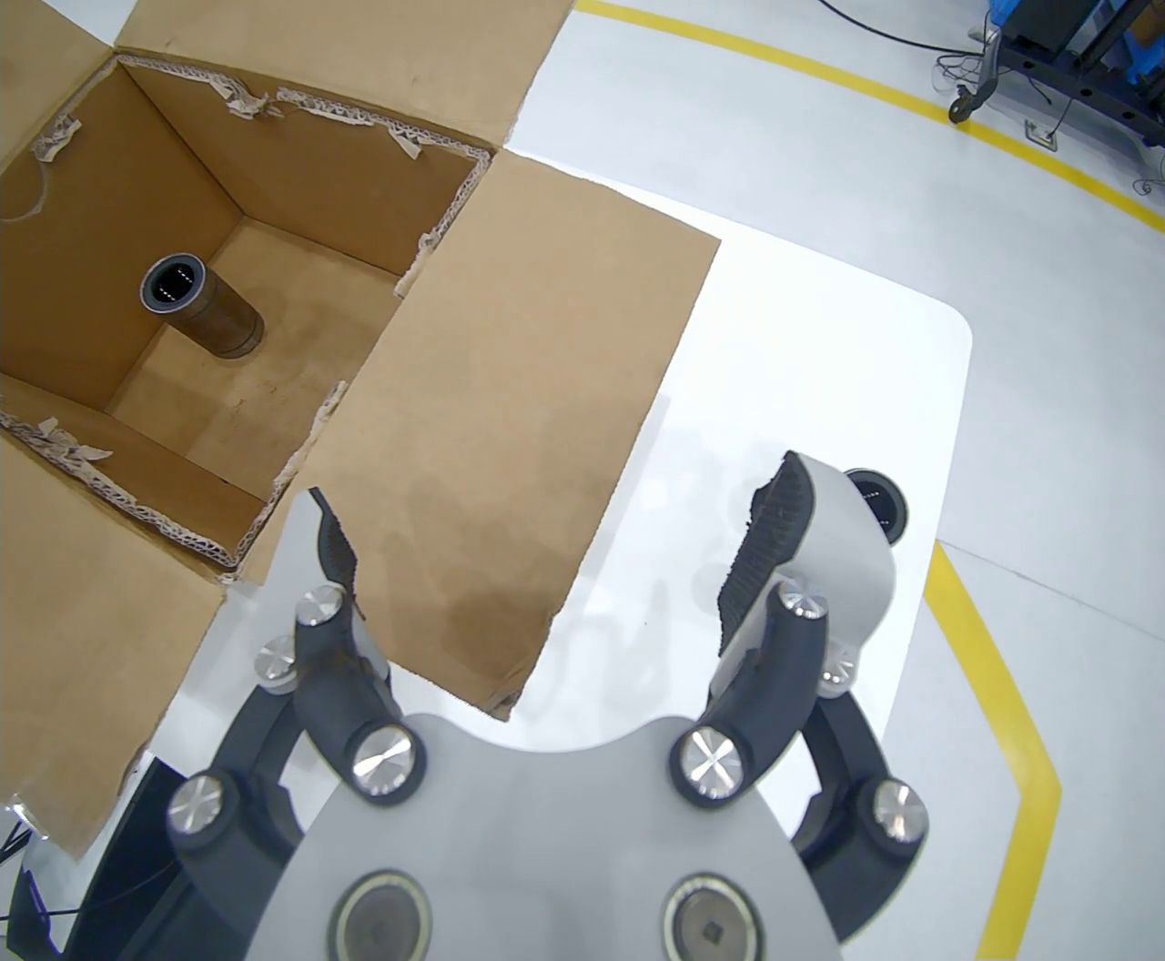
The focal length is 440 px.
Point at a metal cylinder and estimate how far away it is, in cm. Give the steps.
Location: (184, 291)
Edges: (184, 334), (222, 279)
Span in the image = sqrt((222 - 184)**2 + (334 - 279)**2) = 67 px
Real span ~ 4.9 cm
Distance from the camera = focal length * real span / span in the image = 440 * 4.9 / 67 = 32.2 cm
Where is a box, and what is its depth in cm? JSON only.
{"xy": [499, 308], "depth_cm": 18.9}
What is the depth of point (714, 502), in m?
0.331
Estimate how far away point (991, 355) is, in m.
1.032
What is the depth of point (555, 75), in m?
1.330
